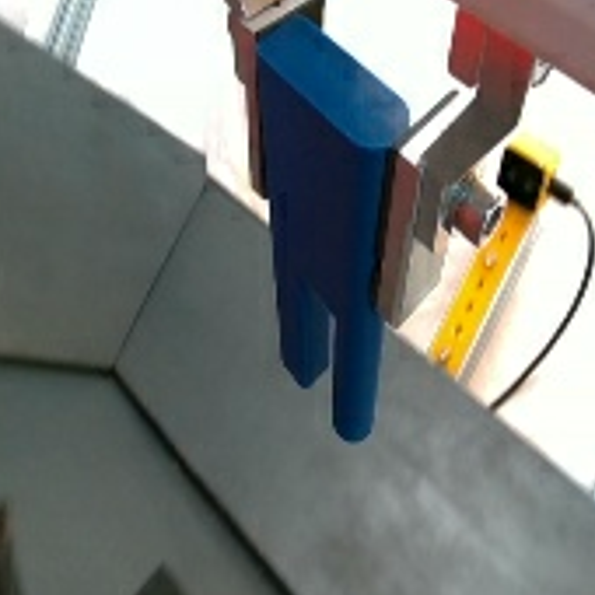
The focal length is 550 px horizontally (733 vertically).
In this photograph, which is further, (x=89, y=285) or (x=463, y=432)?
(x=89, y=285)

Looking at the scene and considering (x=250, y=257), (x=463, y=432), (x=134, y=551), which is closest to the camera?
(x=134, y=551)

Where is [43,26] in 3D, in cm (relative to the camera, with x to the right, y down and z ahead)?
(-43.8, -35.1, 96.4)

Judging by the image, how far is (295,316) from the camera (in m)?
0.169

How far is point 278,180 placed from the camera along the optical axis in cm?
14.0

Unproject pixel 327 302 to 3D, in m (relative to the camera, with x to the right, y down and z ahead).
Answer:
(0.008, 0.001, 0.144)

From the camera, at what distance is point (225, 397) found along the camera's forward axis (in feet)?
1.513

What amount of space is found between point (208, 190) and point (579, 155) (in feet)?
1.273

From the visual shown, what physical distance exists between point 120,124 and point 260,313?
19.4cm

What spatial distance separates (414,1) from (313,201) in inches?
22.64

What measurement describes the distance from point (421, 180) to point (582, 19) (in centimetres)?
4.1

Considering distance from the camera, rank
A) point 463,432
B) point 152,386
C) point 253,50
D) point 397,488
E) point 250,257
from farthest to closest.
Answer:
point 250,257
point 152,386
point 463,432
point 397,488
point 253,50

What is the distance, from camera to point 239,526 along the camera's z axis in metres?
0.395

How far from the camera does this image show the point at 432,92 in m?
0.606

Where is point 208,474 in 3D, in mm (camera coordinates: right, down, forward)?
(-69, 103, 420)

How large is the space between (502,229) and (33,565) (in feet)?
1.434

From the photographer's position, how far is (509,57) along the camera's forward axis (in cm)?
9.6

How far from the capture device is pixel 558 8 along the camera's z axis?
70mm

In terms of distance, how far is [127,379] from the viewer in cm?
47.5

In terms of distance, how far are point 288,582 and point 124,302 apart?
0.249 metres

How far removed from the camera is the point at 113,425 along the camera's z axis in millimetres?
430

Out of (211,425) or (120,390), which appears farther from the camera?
(120,390)
